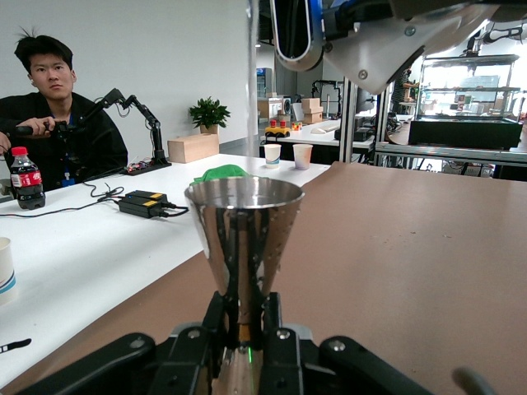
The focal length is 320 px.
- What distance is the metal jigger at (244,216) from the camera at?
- 0.107 metres
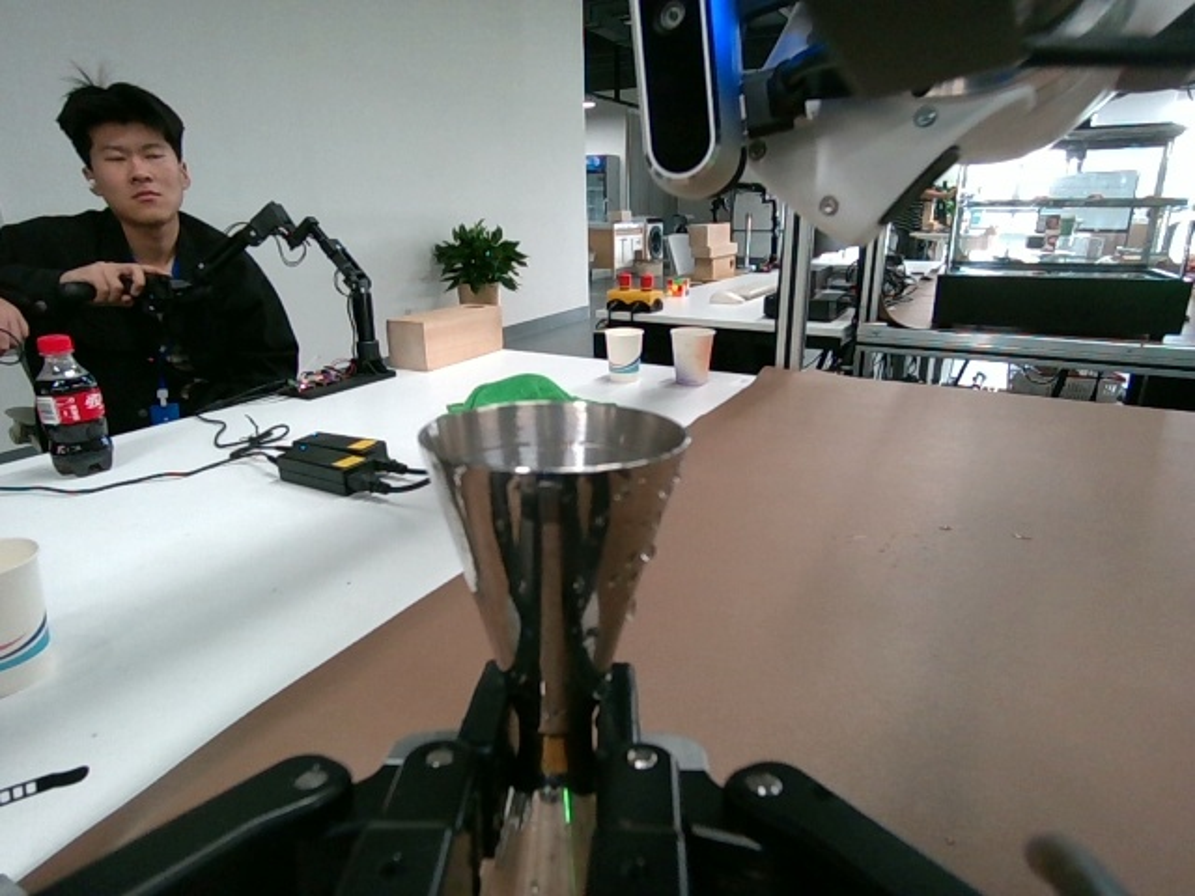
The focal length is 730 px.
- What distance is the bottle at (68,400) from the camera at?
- 0.807 metres
